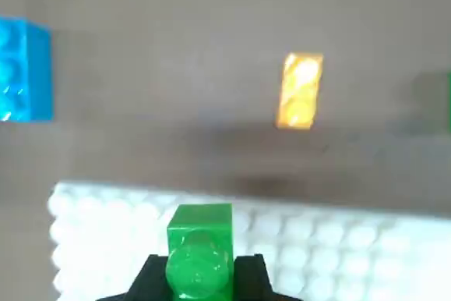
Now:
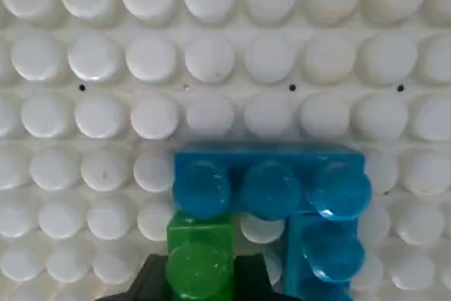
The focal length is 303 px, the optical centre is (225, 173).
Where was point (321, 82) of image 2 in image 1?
hidden
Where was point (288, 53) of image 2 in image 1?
hidden
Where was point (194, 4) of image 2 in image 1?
hidden
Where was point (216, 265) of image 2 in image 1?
moved
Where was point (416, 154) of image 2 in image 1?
out of view
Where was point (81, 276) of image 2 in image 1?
out of view
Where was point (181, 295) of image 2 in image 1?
moved
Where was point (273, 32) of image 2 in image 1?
hidden
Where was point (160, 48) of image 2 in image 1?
hidden
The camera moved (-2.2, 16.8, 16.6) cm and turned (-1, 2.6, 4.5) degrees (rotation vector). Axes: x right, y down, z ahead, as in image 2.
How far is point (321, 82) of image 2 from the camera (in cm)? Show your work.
In image 1: hidden, so can't triangulate
Depth by eye ≈ 16.2 cm
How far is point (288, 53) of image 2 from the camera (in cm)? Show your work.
In image 1: hidden, so can't triangulate
Depth by eye ≈ 15.8 cm
